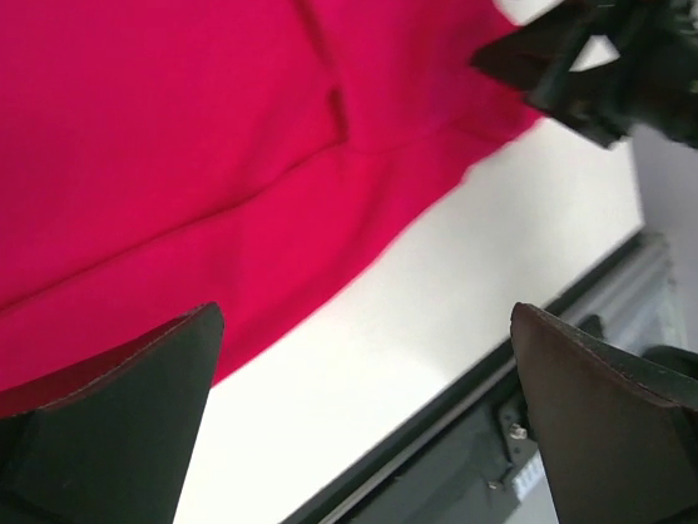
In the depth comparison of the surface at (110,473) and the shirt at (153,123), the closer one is the surface at (110,473).
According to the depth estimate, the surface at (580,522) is 0.099 m from the camera.
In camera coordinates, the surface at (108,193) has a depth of 0.267 m.
